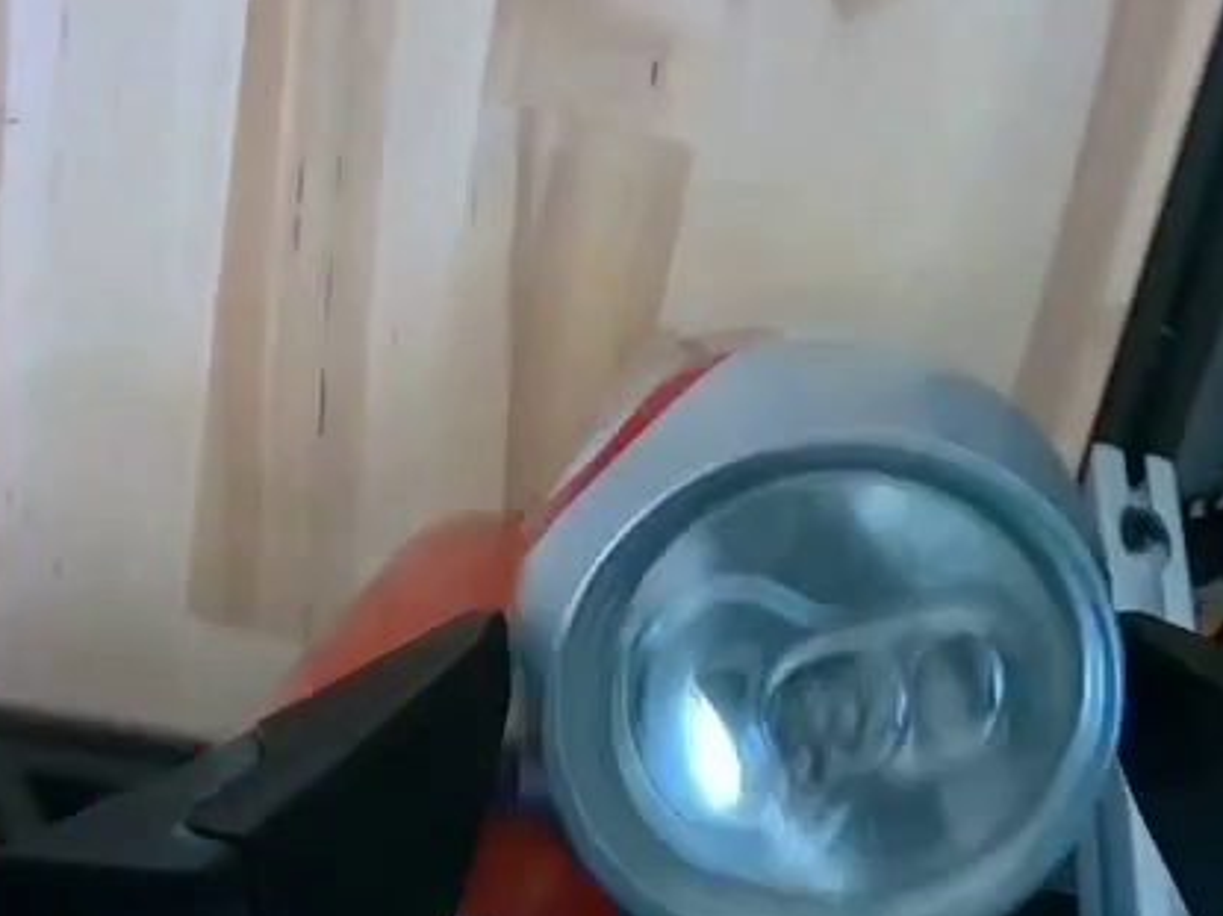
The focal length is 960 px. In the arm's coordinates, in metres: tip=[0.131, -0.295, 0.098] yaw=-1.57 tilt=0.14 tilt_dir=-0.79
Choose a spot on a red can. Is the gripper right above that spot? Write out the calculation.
Red can: at (800, 678)
Where the gripper would land: (809, 650)
Error right in the image ≈ -0.004 m
Error up in the image ≈ 0.005 m, ignoring height (the point only appears below the landing spot because of the viewpoint)
Image right, in the arm's axes = (cos(yaw), sin(yaw)) = (cos(-1.57), sin(-1.57)) = (0.001, -1.000)
Image up, in the arm's axes = (-sin(yaw), cos(yaw)) = (1.000, 0.001)
Move = error right × image right + error up × image up = -0.004 × (0.001, -1.000) + 0.005 × (1.000, 0.001) = (0.005, 0.004) m
Target = tip + move = (0.131, -0.295) + (0.005, 0.004) = (0.136, -0.291) m
Length of the move = √(0.005² + 0.004²) = 0.006 m
Lined up (within 0.02 m)? 0.006 < 0.02, so yes
